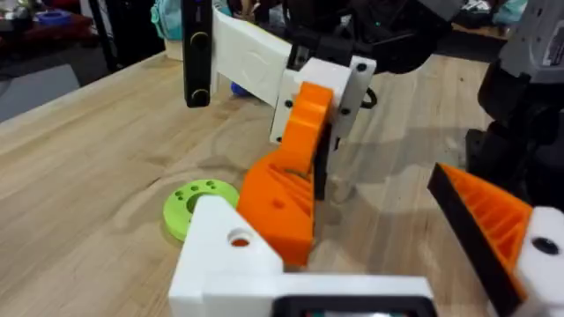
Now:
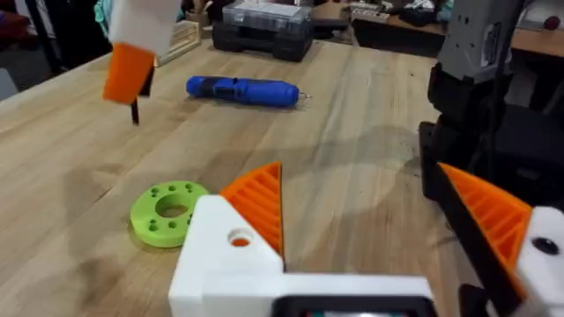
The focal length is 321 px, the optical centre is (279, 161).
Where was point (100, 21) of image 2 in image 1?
[156, 22]
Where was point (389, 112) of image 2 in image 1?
[435, 117]
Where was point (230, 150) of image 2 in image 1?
[270, 148]
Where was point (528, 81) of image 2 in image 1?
out of view
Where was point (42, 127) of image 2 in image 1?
[100, 119]
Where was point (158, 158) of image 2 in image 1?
[201, 152]
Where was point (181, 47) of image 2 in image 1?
hidden
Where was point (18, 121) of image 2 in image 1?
[80, 112]
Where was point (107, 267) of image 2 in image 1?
[152, 251]
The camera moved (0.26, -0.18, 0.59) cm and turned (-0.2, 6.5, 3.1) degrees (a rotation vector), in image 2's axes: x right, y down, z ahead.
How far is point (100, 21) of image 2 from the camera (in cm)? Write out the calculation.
Same point in image 1: (156, 22)
Lens distortion: small
With the camera's turn undone = (156, 22) rotated by (0.2, -6.5, -3.1) degrees = (104, 21)
Disparity in x = 104 − 100 = 4 px, too small to triangulate
Depth by eye ≈ 63.3 cm
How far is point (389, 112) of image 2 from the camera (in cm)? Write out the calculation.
Same point in image 1: (435, 117)
Lens distortion: small
With the camera's turn undone = (435, 117) rotated by (0.2, -6.5, -3.1) degrees = (390, 111)
Disparity in x = 390 − 389 = 1 px, too small to triangulate
Depth by eye ≈ 61.1 cm
